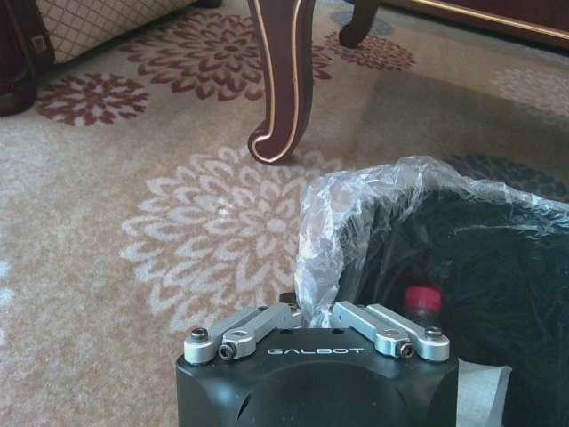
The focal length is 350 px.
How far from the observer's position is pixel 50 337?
0.395 m

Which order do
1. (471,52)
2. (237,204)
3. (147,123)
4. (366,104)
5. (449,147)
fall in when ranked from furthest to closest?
(471,52), (366,104), (449,147), (147,123), (237,204)

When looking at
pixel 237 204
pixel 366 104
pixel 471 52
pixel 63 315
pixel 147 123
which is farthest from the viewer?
pixel 471 52

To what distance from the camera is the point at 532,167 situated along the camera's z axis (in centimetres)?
77.8

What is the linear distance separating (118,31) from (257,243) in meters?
0.689

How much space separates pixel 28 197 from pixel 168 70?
481 millimetres

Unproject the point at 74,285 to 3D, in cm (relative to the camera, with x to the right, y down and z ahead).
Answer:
(-26.9, 8.4, 44.2)

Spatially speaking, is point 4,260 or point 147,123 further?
point 147,123

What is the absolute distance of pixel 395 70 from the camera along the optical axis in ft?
3.424

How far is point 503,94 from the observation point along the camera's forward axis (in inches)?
40.63

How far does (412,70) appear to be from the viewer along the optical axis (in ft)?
3.479

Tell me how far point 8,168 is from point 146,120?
249mm

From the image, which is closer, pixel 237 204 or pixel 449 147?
pixel 237 204

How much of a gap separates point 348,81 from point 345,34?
0.889 feet

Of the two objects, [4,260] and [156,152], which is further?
[156,152]

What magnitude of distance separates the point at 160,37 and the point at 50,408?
3.130ft

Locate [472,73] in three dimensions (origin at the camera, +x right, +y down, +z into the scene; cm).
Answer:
(59.8, -46.6, 111.5)

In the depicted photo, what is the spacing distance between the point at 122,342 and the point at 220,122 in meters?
0.484

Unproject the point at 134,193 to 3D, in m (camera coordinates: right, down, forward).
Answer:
(-0.245, -0.041, 0.564)

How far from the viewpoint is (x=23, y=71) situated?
0.640 m

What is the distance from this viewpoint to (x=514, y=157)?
801mm

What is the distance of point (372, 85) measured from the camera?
0.951 m

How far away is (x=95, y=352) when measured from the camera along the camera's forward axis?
0.390 meters
